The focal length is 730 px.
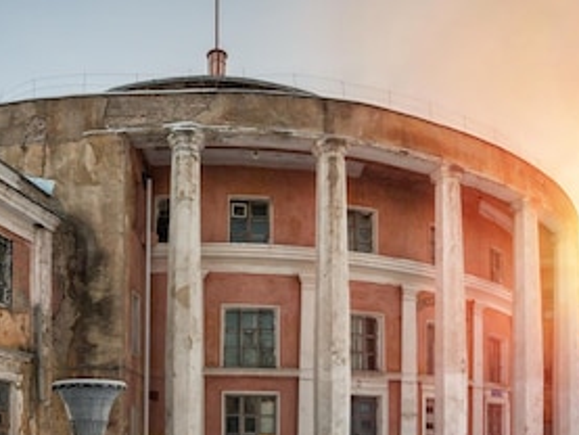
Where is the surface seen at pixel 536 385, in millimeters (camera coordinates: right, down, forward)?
(7021, 4809, 20677)

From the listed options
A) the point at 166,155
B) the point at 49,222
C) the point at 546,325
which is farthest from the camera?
the point at 546,325

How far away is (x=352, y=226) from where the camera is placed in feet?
66.8

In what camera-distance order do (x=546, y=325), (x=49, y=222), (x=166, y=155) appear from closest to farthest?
(x=49, y=222)
(x=166, y=155)
(x=546, y=325)

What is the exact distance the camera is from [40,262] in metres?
16.1

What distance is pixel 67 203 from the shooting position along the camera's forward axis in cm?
1679

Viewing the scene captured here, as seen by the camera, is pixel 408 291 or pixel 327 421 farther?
pixel 408 291

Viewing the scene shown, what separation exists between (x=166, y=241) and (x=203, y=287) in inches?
65.9

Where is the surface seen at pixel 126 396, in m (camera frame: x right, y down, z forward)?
(-3.87, 4.24, 16.83)

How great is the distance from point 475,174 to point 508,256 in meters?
6.48

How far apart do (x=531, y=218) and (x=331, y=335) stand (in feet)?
27.1

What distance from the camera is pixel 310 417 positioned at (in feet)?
59.6

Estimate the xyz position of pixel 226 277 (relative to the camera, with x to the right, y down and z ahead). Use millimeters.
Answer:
(-1646, 1567, 18920)

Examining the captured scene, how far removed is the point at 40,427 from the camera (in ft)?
50.5

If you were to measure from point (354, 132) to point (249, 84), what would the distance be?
567cm

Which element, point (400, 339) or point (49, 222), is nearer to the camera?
point (49, 222)

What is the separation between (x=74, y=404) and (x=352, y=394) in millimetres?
13993

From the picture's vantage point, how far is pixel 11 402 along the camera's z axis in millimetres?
14606

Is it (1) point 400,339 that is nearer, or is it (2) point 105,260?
(2) point 105,260

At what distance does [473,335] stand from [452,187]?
546cm

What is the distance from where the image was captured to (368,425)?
1946 cm

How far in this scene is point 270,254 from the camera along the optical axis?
1896cm

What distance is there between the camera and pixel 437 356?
18336 mm
